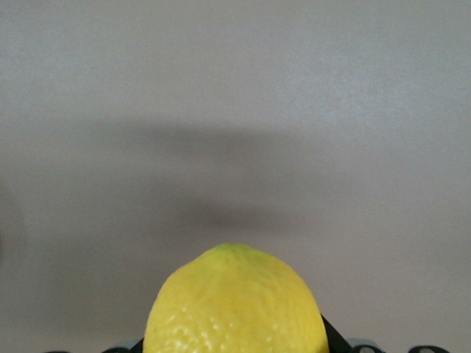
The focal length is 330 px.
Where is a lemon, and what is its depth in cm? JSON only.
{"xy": [235, 324], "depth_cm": 10.0}
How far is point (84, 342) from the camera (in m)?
0.440
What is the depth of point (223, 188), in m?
0.376
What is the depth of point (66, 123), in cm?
36.8
